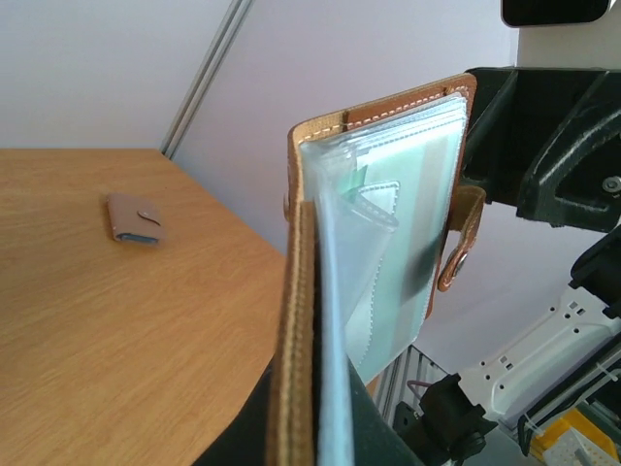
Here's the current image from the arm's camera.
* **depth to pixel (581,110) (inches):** 6
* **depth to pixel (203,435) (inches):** 16
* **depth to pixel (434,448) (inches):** 20
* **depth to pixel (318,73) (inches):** 31
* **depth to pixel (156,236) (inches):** 24
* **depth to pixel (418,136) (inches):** 4
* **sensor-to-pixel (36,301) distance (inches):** 17
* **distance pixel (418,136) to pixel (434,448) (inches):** 21
